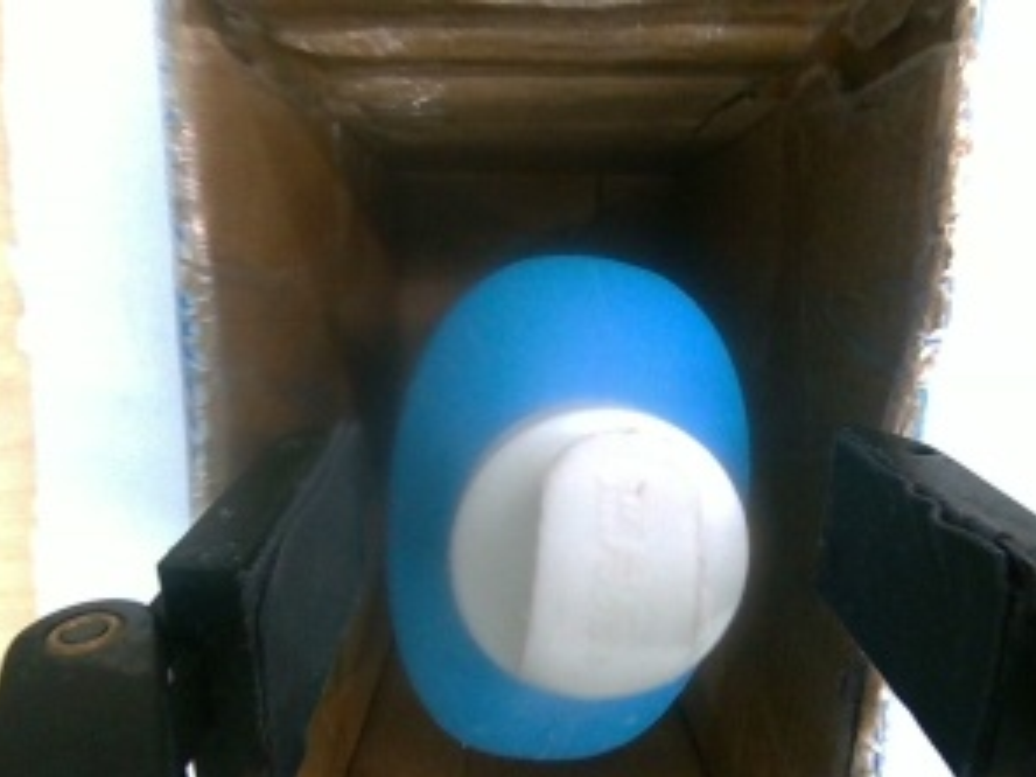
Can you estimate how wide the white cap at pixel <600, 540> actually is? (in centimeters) Roughly 3.1 centimeters.
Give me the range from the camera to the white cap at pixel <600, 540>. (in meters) Roughly 0.074 meters.
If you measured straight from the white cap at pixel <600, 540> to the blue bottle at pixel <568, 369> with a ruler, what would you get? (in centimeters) Roughly 3.1 centimeters.
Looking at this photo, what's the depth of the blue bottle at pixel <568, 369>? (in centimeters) Roughly 9.9 centimeters.
